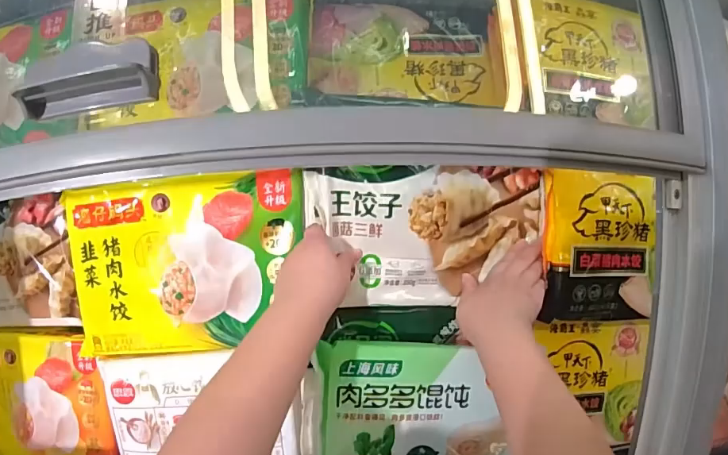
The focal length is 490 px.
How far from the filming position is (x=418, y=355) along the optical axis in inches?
18.84

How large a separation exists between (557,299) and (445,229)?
0.139 meters

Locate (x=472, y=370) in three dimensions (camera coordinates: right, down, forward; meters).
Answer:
(0.115, 0.144, 0.484)

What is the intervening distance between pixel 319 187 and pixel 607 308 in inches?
13.22

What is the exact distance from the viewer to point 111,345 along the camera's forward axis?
0.499 meters

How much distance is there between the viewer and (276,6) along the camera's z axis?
1.802ft

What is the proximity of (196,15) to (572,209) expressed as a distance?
0.480 metres

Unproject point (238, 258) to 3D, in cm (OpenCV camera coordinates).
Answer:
(-13.3, 3.2, 51.0)

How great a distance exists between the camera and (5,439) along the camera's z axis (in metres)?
0.504

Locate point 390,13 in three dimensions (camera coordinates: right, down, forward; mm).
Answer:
(43, -291, 622)

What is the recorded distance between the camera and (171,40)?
0.529m

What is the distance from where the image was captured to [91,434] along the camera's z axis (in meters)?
0.528

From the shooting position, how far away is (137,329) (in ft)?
1.648

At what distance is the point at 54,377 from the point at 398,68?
24.13 inches

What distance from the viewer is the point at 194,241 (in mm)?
502

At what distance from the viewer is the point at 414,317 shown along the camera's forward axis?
53.6 centimetres

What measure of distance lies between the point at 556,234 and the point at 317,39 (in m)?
0.379
